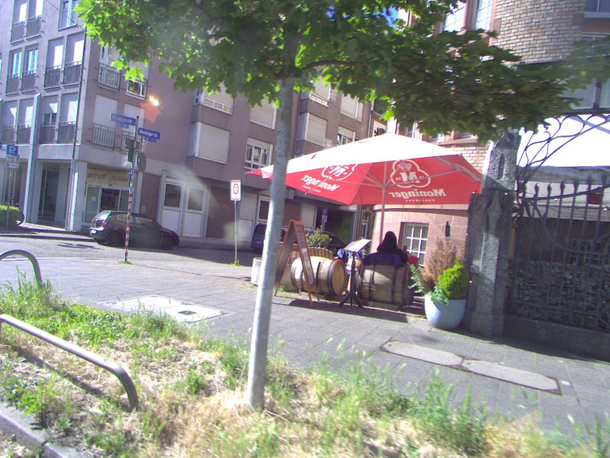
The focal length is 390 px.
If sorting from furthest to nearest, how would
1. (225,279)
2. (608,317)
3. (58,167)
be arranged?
1. (58,167)
2. (225,279)
3. (608,317)

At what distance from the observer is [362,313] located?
6106 mm

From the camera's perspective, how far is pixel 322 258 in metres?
7.39

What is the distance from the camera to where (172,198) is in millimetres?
21756

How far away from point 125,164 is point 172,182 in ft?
9.10

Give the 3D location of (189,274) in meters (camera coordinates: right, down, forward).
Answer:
(-2.96, 1.11, 9.86)

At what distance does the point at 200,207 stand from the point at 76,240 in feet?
25.6

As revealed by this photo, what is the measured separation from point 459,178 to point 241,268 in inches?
298

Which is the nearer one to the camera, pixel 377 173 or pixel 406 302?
pixel 406 302

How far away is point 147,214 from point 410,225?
1488 centimetres

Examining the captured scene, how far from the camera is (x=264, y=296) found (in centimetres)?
699

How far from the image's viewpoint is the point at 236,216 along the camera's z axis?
24.9 m

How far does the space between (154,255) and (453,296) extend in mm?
11819

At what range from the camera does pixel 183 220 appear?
22.2m

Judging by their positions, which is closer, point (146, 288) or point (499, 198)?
point (499, 198)

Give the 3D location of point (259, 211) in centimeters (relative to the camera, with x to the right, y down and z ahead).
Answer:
(-308, -112, 2629)

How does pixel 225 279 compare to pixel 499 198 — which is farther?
pixel 225 279

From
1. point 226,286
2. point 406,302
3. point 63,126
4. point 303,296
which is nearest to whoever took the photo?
point 406,302

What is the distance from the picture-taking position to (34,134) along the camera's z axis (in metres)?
19.8

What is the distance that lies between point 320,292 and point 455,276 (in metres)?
2.57

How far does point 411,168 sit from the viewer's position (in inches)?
346

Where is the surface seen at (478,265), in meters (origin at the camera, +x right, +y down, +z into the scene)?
(2.42, 0.50, 5.64)

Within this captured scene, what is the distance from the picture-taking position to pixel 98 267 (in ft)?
31.2
